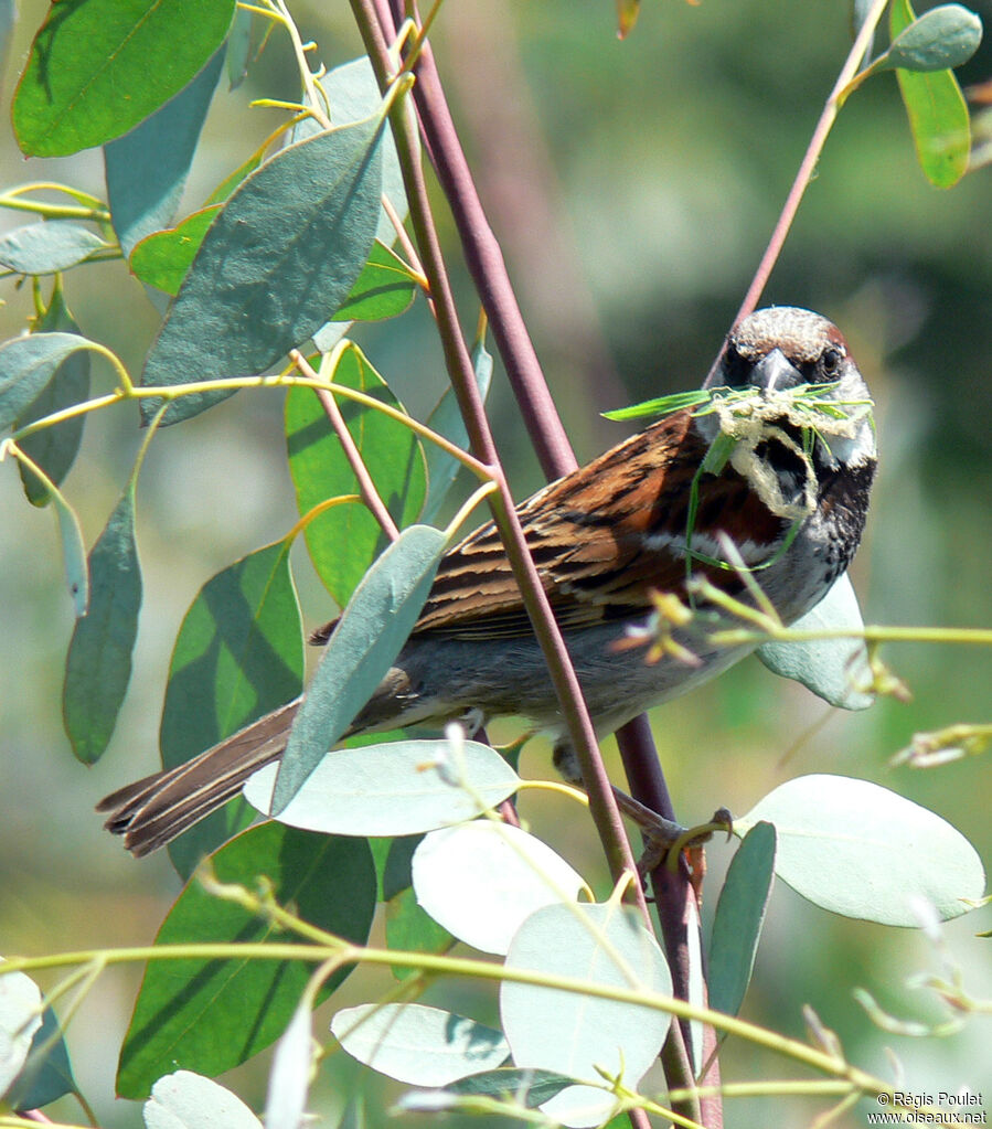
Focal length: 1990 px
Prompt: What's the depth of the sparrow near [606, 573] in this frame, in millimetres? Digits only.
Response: 367

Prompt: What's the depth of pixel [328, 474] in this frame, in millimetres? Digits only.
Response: 304

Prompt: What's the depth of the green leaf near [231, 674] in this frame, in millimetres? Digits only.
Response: 291

